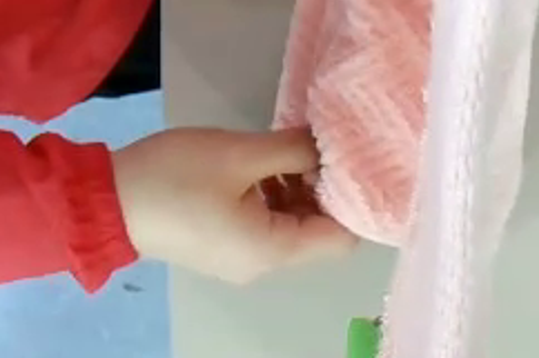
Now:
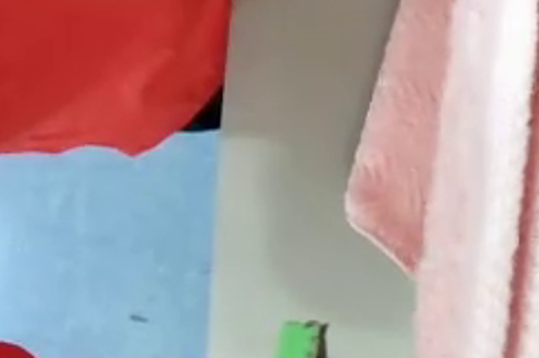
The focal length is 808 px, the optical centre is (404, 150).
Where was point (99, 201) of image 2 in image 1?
hidden
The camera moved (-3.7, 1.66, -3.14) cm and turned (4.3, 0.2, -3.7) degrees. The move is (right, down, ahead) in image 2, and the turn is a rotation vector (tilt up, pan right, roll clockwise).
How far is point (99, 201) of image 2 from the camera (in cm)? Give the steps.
Same point in image 1: hidden, so can't triangulate
Depth by eye ≈ 170.5 cm
